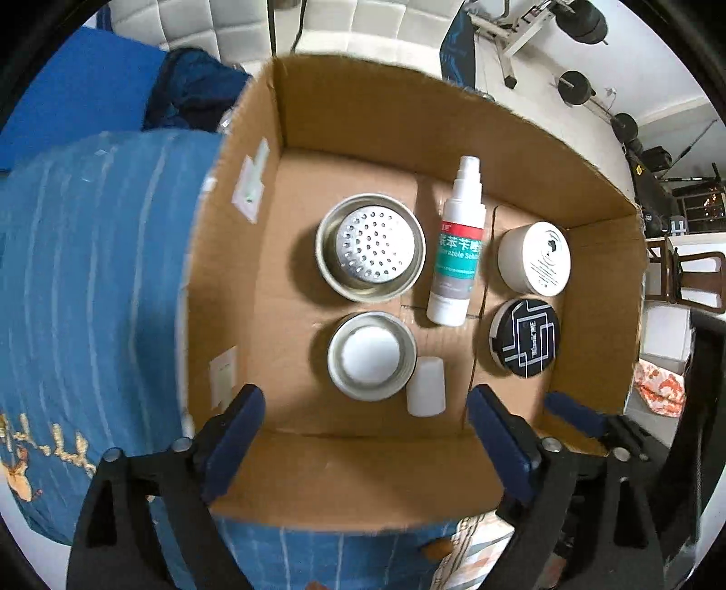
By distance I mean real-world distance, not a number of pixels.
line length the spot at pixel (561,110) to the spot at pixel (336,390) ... 209 cm
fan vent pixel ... Not found
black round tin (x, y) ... (524,336)
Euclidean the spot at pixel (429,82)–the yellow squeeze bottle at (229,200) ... Not in this picture
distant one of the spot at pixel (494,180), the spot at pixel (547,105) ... The spot at pixel (547,105)
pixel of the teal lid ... Not visible
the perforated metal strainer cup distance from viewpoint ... 17 cm
